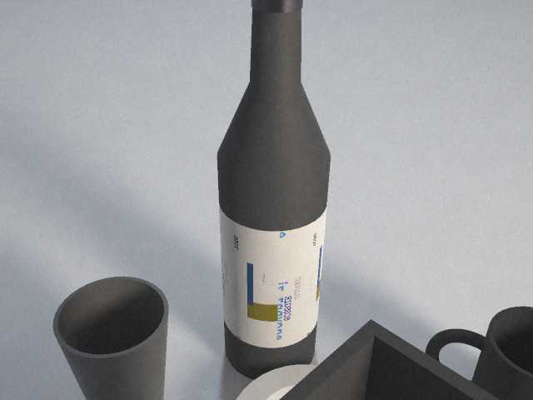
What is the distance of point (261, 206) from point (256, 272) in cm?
5.6

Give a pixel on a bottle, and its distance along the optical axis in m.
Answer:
(272, 203), 0.368 m

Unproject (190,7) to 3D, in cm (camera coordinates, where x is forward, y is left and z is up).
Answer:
(131.3, 17.1, 43.1)

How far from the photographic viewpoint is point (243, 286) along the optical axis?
41.4 cm

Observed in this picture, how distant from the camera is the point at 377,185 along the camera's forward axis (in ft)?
2.320

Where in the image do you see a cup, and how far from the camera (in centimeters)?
(113, 329), 44.3 centimeters

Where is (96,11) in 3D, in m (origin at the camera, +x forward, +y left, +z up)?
(1.285, 0.374, 0.414)

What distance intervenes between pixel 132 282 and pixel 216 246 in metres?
0.187

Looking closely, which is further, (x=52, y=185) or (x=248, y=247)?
(x=52, y=185)

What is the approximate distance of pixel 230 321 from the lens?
0.449 meters

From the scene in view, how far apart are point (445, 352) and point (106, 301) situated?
0.281 m

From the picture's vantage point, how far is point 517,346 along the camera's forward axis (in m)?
0.438

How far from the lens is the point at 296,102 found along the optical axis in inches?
13.98

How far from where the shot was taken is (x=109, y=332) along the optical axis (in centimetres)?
44.3

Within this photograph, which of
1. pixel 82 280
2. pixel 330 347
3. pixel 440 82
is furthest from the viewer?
pixel 440 82

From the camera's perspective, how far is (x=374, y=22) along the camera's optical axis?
4.073ft

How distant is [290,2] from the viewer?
1.058ft

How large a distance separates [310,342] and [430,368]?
0.268 metres
